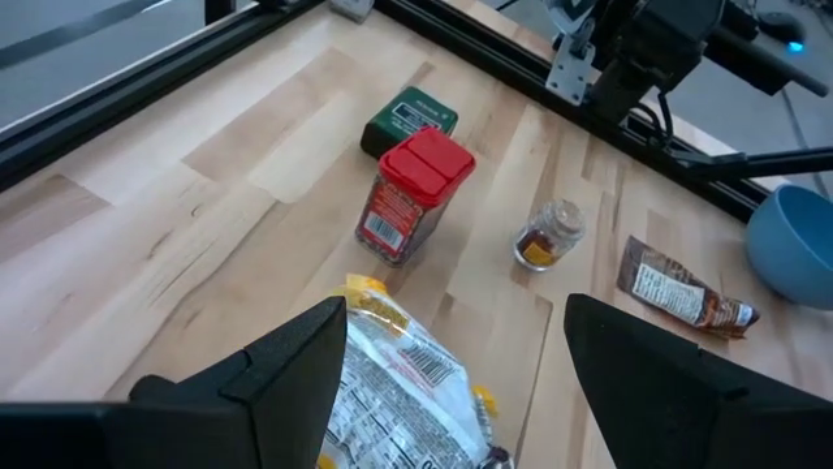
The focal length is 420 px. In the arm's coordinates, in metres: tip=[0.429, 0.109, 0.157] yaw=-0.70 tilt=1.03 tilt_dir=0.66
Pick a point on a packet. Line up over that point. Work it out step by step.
Packet: pixel (655, 278)
Where the gripper would land: (356, 427)
Offset right in the picture ≈ 0.284 m
Offset up in the picture ≈ 0.163 m
Picture right, in the arm's axes = (cos(yaw), sin(yaw)) = (cos(-0.70), sin(-0.70)) = (0.765, -0.644)
Picture up, in the arm's axes = (-sin(yaw), cos(yaw)) = (0.644, 0.765)
Move = offset right · picture right + offset up · picture up = 0.284 · (0.765, -0.644) + 0.163 · (0.644, 0.765) = (0.322, -0.058) m
Target = tip + move = (0.429, 0.109) + (0.322, -0.058) = (0.751, 0.051) m
Length of the move = √(0.322² + (-0.058)²) = 0.327 m
Lined up before the move (within 0.02 m)? 0.327 ≥ 0.02, so no
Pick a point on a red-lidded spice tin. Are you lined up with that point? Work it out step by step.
Red-lidded spice tin: pixel (426, 164)
Where the gripper would land: (356, 427)
Offset right in the picture ≈ 0.022 m
Offset up in the picture ≈ 0.152 m
Picture right, in the arm's axes = (cos(yaw), sin(yaw)) = (cos(-0.70), sin(-0.70)) = (0.765, -0.644)
Picture up, in the arm's axes = (-sin(yaw), cos(yaw)) = (0.644, 0.765)
Move = offset right · picture right + offset up · picture up = 0.022 · (0.765, -0.644) + 0.152 · (0.644, 0.765) = (0.115, 0.102) m
Target = tip + move = (0.429, 0.109) + (0.115, 0.102) = (0.544, 0.211) m
Length of the move = √(0.115² + 0.102²) = 0.154 m
Lined up (within 0.02 m)? 0.154 ≥ 0.02, so no
